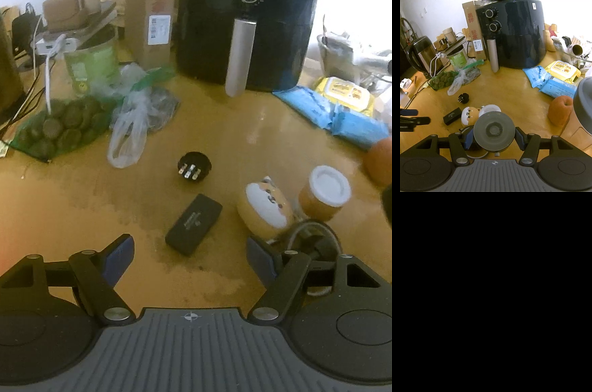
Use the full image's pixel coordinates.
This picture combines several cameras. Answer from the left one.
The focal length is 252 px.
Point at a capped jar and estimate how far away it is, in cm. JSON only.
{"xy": [324, 193], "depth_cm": 23.8}
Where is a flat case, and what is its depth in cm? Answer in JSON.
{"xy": [194, 224], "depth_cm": 25.9}
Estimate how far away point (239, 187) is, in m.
0.312
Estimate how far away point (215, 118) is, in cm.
39.0
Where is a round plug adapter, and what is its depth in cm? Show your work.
Pixel: (194, 167)
Endpoints: (183, 155), (204, 177)
Span in the image = √((204 − 183)² + (177 − 155)²) = 30 px
Physical span ≈ 3.8 cm
Depth = focal length × physical span / span in the image = 252 × 3.8 / 30 = 31.9 cm
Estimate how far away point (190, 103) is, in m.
0.413
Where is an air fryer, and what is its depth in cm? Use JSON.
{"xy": [247, 21], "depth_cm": 29.8}
